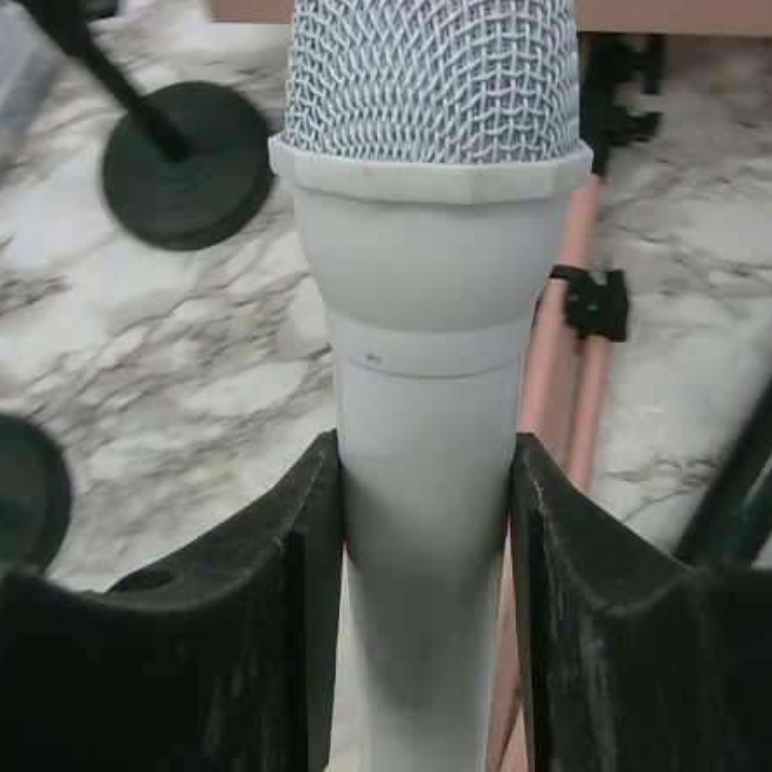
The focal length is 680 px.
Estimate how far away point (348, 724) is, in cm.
33.9
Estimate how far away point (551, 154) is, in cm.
9.7
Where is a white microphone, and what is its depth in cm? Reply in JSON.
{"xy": [431, 156], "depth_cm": 9.2}
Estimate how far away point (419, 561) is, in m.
0.126
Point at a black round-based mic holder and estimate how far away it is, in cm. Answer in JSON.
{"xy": [180, 205], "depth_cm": 40.2}
